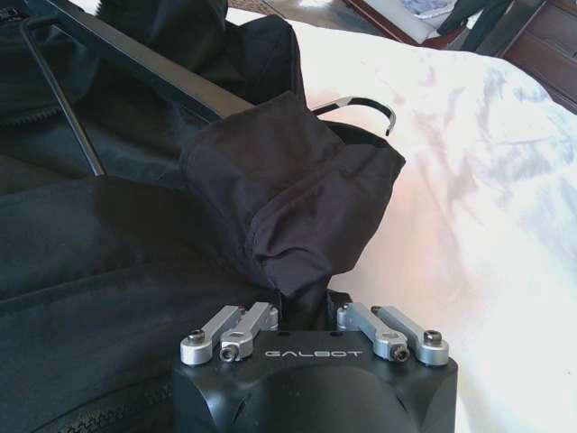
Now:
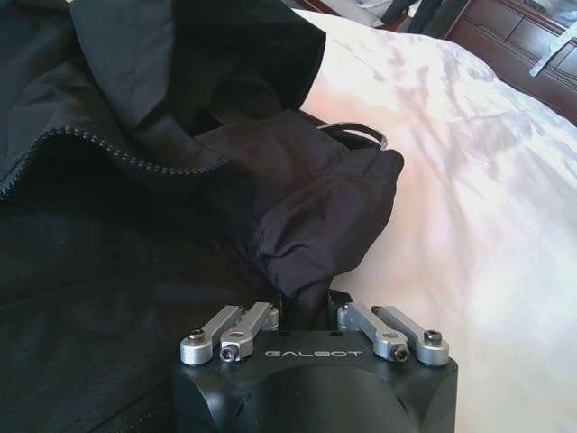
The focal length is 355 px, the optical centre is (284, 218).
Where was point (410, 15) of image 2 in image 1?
[469, 27]
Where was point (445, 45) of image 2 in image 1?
[493, 64]
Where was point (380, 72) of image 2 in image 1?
[403, 94]
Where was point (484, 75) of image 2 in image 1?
[534, 95]
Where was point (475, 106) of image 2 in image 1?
[507, 131]
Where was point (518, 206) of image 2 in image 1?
[522, 238]
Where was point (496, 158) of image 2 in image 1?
[513, 186]
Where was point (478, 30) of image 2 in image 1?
[543, 44]
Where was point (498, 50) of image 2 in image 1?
[564, 66]
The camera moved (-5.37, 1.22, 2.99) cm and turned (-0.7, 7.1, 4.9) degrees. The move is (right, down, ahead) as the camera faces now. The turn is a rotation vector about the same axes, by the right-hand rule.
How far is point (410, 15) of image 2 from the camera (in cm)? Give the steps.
Match in image 1: (469, 27)
Lens distortion: small
Corrected for the turn = (469, 27) rotated by (0.7, -7.1, -4.9) degrees = (401, 19)
Shift in x = 401 - 410 = -9 px, too small to triangulate
Depth by eye ≈ 245.6 cm
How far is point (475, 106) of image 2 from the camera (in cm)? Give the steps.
Match in image 1: (507, 131)
Lens distortion: small
Corrected for the turn = (507, 131) rotated by (0.7, -7.1, -4.9) degrees = (443, 116)
Shift in x = 443 - 475 = -32 px
Pixels from centre = 443 - 284 = 159 px
Depth = (focal length × move right - pixels from centre × move ahead) / shift = (355 × (-5.37) - 159 × 2.99) / (-32) = (-1906.35 - 475.41) / (-32) = -2381.76 / (-32) = 74.4 cm
